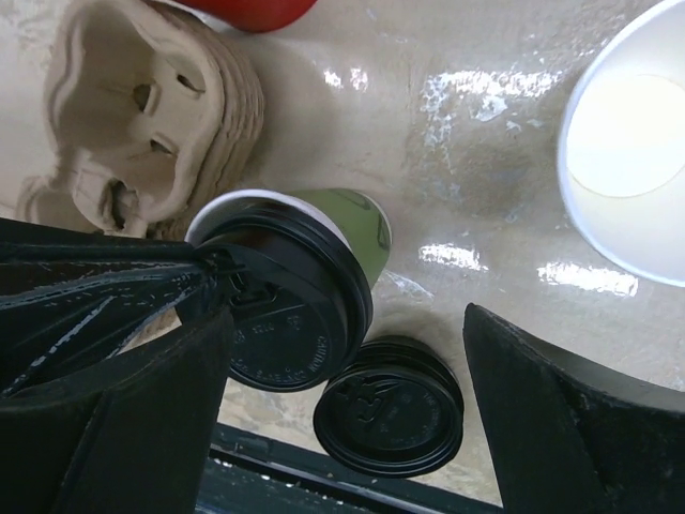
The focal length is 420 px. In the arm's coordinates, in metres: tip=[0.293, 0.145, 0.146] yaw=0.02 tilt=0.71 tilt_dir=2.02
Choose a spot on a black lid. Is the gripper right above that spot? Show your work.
Black lid: pixel (389, 417)
Going straight down, the gripper lands at: (363, 298)
Offset right in the picture ≈ -0.010 m, after correcting for the viewing angle (in raw pixels, the point is right of the landing spot)
Offset up in the picture ≈ -0.110 m
Picture right, in the arm's axes = (cos(yaw), sin(yaw)) = (cos(0.02), sin(0.02)) = (1.000, 0.020)
Picture up, in the arm's axes = (-sin(yaw), cos(yaw)) = (-0.020, 1.000)
Move = offset right · picture right + offset up · picture up = -0.010 · (1.000, 0.020) + (-0.110) · (-0.020, 1.000) = (-0.008, -0.110) m
Goal = tip + move = (0.293, 0.145) + (-0.008, -0.110) = (0.285, 0.035) m
Distance to move = √((-0.008)² + (-0.110)²) = 0.110 m
Lined up (within 0.02 m)? 0.110 ≥ 0.02, so no
